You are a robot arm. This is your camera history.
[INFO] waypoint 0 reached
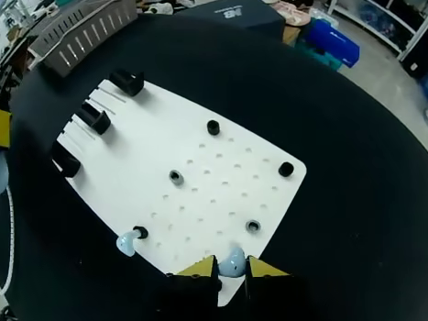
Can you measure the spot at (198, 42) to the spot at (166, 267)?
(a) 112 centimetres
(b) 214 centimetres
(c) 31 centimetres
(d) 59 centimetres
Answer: c
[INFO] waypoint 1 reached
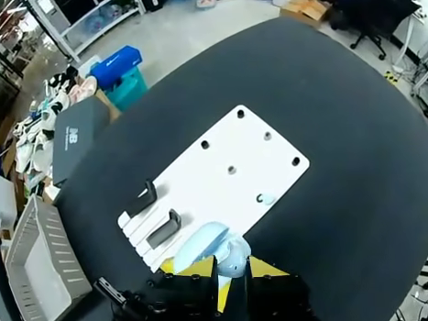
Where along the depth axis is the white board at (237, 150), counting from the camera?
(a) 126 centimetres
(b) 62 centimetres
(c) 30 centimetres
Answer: c
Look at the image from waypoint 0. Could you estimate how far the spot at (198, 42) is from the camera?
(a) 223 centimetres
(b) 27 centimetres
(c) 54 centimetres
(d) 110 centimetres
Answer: b
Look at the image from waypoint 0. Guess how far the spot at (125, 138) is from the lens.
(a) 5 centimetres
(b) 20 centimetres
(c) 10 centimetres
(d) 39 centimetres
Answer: b
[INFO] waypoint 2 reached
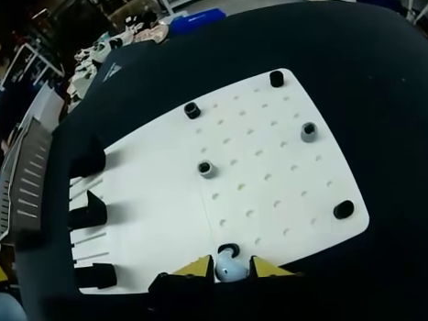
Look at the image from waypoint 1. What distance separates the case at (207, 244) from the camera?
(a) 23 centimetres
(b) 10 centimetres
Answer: b
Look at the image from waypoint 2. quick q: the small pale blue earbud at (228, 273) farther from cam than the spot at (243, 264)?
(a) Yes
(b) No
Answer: b
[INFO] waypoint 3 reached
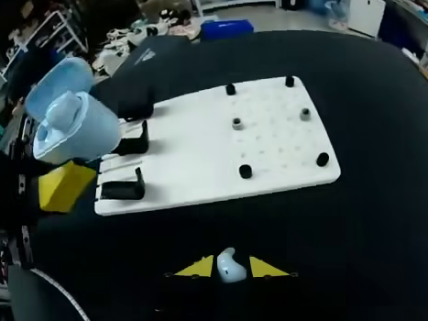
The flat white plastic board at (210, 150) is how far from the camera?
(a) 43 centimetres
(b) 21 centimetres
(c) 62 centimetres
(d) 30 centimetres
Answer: b
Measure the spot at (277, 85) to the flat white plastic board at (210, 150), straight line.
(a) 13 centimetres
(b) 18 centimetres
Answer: a
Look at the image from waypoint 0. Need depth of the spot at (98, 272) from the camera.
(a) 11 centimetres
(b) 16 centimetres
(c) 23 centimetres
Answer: b
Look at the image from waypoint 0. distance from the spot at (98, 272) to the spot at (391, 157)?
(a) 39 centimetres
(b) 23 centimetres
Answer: a
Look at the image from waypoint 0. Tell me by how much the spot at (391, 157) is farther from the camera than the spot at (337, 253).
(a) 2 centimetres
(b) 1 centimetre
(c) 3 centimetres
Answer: c
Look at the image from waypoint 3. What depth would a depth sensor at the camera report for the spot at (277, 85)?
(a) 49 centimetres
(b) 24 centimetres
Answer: b
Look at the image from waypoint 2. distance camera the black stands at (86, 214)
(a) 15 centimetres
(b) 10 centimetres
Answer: a
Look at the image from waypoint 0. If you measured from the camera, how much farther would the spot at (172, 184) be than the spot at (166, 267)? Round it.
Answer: 3 centimetres.
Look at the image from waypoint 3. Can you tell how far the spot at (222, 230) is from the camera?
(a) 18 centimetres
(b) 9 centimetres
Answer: a
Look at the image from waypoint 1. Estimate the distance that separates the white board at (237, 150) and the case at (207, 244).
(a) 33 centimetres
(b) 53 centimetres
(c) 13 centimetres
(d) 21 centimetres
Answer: d
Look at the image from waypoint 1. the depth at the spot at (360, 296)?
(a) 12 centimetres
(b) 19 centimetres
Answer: b
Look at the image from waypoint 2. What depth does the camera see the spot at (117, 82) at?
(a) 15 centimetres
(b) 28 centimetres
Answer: b
